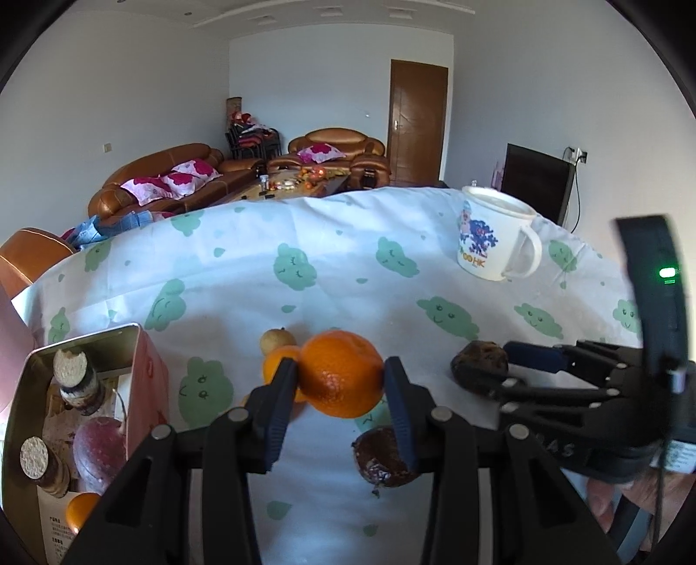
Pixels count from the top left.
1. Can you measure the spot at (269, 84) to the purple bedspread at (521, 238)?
Not in this picture.
2. What's the range from the camera to the large orange?
0.4 feet.
